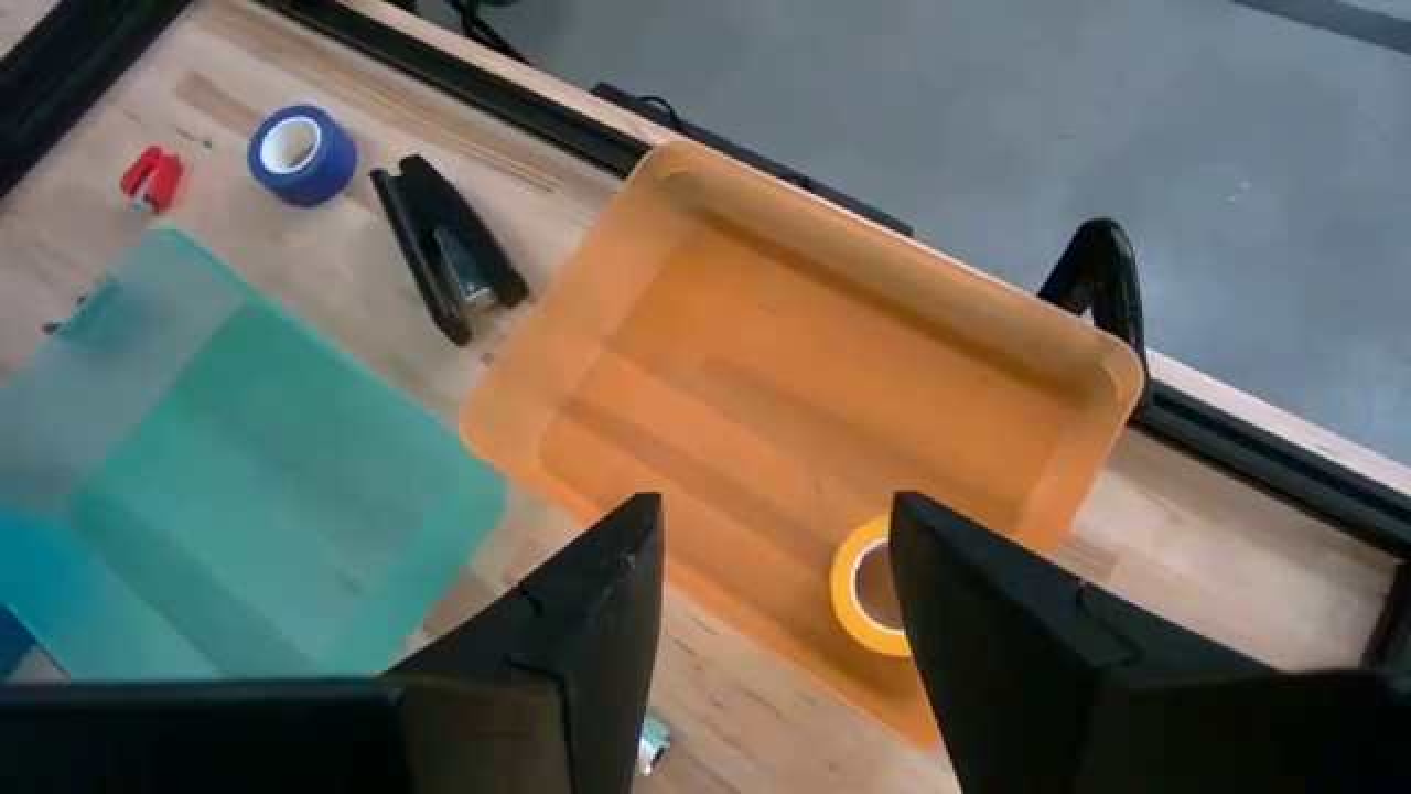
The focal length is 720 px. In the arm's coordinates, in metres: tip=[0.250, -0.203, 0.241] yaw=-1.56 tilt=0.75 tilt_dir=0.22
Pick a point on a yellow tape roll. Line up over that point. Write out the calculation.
Yellow tape roll: at (865, 596)
Spot straight below the gripper: (838, 620)
Error right in the picture ≈ 0.013 m
Error up in the picture ≈ 0.012 m
Picture right, in the arm's axes = (cos(yaw), sin(yaw)) = (cos(-1.56), sin(-1.56)) = (0.011, -1.000)
Picture up, in the arm's axes = (-sin(yaw), cos(yaw)) = (1.000, 0.011)
Move = error right × picture right + error up × picture up = 0.013 × (0.011, -1.000) + 0.012 × (1.000, 0.011) = (0.012, -0.013) m
New position = tip + move = (0.250, -0.203) + (0.012, -0.013) = (0.262, -0.216) m
Length of the move = √(0.012² + (-0.013)²) = 0.018 m
Lined up already (within 0.02 m)? 0.018 < 0.02, so yes
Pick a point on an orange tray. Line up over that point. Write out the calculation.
Orange tray: at (761, 365)
Spot straight below the gripper: (838, 620)
Error right in the picture ≈ -0.034 m
Error up in the picture ≈ 0.134 m
Picture right, in the arm's axes = (cos(yaw), sin(yaw)) = (cos(-1.56), sin(-1.56)) = (0.011, -1.000)
Picture up, in the arm's axes = (-sin(yaw), cos(yaw)) = (1.000, 0.011)
Move = error right × picture right + error up × picture up = -0.034 × (0.011, -1.000) + 0.134 × (1.000, 0.011) = (0.134, 0.035) m
New position = tip + move = (0.250, -0.203) + (0.134, 0.035) = (0.384, -0.168) m
Length of the move = √(0.134² + 0.035²) = 0.138 m
Lined up already (within 0.02 m)? 0.138 ≥ 0.02, so no
